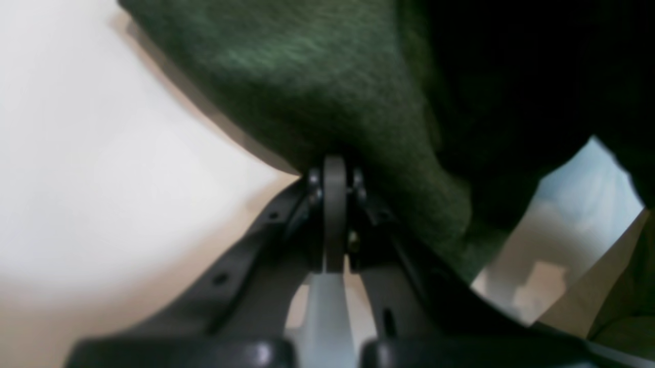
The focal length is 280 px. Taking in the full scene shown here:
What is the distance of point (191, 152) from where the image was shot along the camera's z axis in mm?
124

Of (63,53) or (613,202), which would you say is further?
(613,202)

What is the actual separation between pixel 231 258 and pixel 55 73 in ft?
0.397

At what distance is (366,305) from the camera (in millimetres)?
136

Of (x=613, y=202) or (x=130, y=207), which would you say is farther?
(x=613, y=202)

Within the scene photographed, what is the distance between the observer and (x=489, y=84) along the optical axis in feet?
0.459

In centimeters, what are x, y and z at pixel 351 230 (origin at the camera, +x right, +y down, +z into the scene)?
(0.7, 1.6, 10.3)

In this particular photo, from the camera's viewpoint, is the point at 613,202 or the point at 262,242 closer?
the point at 262,242

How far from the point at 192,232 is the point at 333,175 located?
0.230 ft

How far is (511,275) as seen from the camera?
0.500 ft

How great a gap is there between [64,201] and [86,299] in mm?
41

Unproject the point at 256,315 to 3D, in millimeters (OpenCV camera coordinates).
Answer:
(-19, 31, 67)

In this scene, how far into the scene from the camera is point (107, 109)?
0.386ft

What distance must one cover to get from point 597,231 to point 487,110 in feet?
0.350

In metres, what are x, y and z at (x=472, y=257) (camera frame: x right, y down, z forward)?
(0.067, 0.034, 0.134)

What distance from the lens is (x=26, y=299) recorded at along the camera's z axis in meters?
0.108

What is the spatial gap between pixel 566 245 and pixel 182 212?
0.207m

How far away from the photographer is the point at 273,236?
7.7 centimetres

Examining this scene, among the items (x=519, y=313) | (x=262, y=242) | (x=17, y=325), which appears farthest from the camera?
(x=519, y=313)

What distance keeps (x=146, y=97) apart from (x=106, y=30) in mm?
33

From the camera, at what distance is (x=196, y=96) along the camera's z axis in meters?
0.125

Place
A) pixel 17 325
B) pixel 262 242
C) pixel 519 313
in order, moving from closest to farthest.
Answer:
pixel 262 242 → pixel 17 325 → pixel 519 313

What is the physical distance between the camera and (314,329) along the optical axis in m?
0.130
